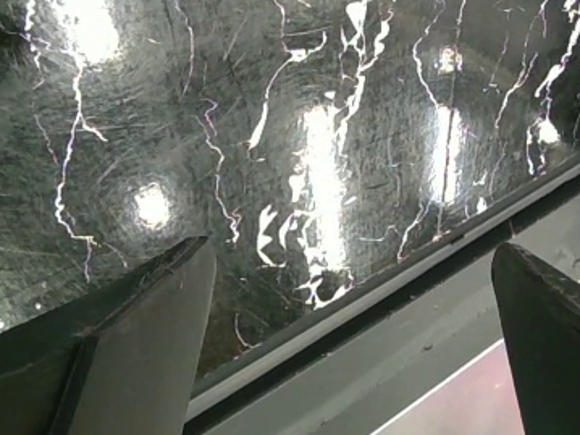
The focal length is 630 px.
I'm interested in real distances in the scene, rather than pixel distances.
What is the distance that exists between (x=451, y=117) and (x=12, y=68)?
0.634 feet

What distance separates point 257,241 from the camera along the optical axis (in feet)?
0.891

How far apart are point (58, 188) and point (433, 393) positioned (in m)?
0.355

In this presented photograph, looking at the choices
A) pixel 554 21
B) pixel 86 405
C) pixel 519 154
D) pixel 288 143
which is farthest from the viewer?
pixel 519 154

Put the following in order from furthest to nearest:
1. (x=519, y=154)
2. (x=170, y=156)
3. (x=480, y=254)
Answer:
1. (x=480, y=254)
2. (x=519, y=154)
3. (x=170, y=156)

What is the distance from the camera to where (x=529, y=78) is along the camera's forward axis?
31.0 centimetres

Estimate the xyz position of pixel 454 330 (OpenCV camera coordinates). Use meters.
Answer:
(0.114, 0.078, 0.432)

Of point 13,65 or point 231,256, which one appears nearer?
point 13,65

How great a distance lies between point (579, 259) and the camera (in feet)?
1.595

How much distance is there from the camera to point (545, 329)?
4.22 inches

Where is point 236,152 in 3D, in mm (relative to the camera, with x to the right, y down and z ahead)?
(-19, -24, 236)

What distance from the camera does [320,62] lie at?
0.760ft

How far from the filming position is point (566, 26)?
11.86 inches

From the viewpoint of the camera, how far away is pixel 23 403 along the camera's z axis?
71 millimetres

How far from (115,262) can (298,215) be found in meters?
0.079

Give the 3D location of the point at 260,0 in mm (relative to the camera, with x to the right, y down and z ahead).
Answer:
(-9, -71, 203)

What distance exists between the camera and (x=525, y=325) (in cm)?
11.9

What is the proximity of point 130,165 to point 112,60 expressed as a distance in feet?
0.128

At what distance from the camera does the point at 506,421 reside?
634 millimetres

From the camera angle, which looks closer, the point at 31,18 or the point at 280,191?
the point at 31,18

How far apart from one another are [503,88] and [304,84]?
4.86 inches

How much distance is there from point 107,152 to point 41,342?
12.8cm
